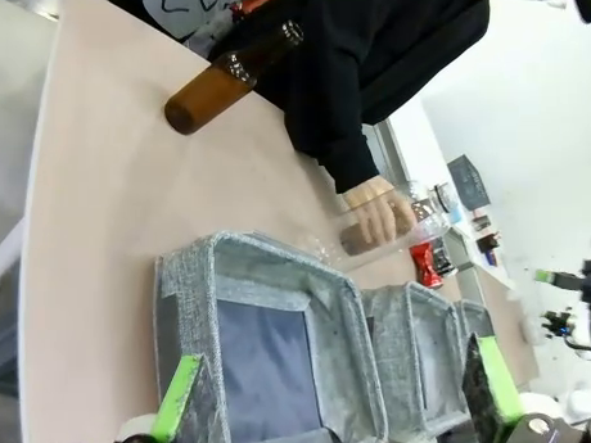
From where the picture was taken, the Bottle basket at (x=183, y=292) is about 15.7 inches away.
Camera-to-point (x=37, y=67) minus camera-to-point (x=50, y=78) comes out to 38.8 inches.
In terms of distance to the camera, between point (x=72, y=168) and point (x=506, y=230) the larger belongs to point (x=506, y=230).
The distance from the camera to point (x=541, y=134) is 121.9 inches.
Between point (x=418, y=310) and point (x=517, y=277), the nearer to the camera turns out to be point (x=418, y=310).
